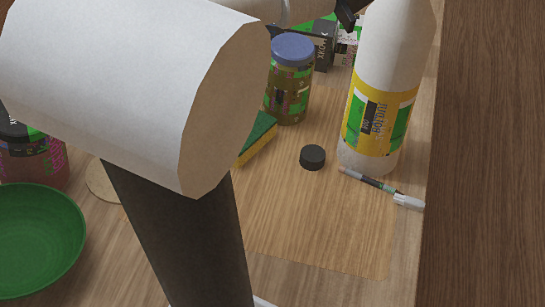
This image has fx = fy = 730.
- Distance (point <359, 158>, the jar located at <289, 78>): 15 centimetres.
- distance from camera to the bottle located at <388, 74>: 89 centimetres.
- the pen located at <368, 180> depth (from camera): 100 centimetres.
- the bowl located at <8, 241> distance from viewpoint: 88 centimetres.
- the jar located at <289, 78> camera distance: 100 centimetres.
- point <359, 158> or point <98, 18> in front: Point <98, 18>.
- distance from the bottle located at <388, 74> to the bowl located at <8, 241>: 50 centimetres.
